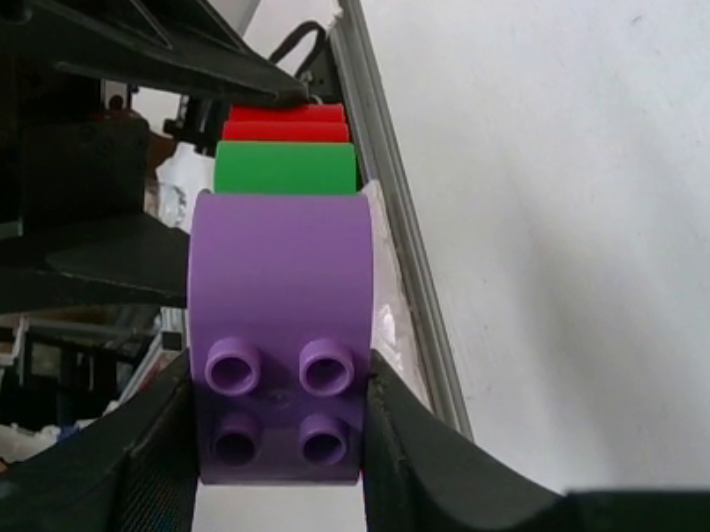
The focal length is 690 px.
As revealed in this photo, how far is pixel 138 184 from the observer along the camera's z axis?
0.872ft

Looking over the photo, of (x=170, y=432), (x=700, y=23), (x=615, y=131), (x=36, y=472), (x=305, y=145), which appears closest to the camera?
(x=36, y=472)

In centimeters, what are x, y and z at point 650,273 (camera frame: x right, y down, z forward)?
(14.4, 0.4, 34.4)

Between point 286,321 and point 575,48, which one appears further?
point 575,48

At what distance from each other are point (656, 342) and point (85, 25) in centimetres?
28.4

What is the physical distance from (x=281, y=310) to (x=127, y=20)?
13.4 cm

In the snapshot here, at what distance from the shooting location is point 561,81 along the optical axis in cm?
41.6

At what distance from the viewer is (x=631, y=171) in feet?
1.192

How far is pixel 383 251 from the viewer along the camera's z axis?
54.4 cm

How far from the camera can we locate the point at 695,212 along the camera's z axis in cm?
32.9

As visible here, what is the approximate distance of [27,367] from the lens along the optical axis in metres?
2.095

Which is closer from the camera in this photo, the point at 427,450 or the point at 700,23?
the point at 427,450

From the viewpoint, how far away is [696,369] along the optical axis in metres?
0.316

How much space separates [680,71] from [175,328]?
0.798 m

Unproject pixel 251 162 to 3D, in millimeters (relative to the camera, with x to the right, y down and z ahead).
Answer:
(-23, -23, 153)

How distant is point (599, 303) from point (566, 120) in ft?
0.364

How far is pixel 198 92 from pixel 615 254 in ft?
0.827

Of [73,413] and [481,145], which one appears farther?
[73,413]

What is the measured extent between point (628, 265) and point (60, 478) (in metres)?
0.329

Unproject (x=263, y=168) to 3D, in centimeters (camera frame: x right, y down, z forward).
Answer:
(-2.0, -2.2, 15.3)

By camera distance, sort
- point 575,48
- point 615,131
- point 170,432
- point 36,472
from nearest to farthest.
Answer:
point 36,472 → point 170,432 → point 615,131 → point 575,48

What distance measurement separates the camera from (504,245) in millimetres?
437

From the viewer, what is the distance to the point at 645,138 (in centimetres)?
35.9
